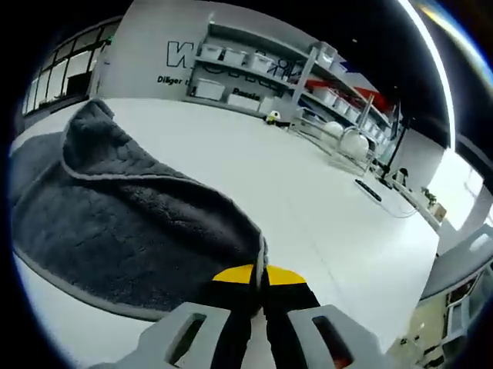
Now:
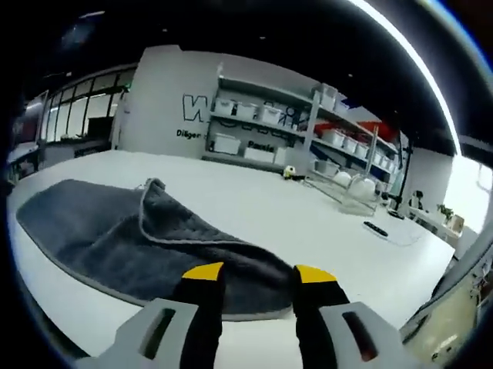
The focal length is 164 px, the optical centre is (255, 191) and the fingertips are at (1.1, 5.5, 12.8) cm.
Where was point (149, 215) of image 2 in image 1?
[74, 141]
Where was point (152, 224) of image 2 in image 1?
[76, 152]
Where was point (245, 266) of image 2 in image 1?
[183, 223]
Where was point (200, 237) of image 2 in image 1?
[126, 169]
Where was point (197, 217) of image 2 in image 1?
[135, 145]
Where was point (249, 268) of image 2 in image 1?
[190, 228]
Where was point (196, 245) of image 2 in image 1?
[117, 182]
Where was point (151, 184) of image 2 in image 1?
[89, 104]
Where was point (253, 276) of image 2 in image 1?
[196, 242]
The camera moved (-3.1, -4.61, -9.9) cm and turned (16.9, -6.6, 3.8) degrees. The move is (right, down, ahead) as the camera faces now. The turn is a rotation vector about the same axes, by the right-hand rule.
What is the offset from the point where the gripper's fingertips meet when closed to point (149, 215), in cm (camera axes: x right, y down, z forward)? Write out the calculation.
In image 1: (74, 141)
Lens distortion: too large to triangulate
Depth ≈ 22.1 cm
Right of the camera ≈ -17.2 cm
Down from the camera ≈ 3.9 cm
Offset = (right, down, depth) - fingertips = (-17.2, 3.9, 22.1) - (1.1, 5.5, 12.8) = (-18.3, -1.6, 9.3) cm
Would the fingertips close on that exact spot? no
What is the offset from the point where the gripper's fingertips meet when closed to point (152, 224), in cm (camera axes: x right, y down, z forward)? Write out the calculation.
In image 1: (76, 152)
Lens distortion: too large to triangulate
Depth ≈ 22.4 cm
Right of the camera ≈ -16.9 cm
Down from the camera ≈ 5.3 cm
Offset = (right, down, depth) - fingertips = (-16.9, 5.3, 22.4) - (1.1, 5.5, 12.8) = (-18.0, -0.2, 9.6) cm
Would the fingertips close on that exact spot? no
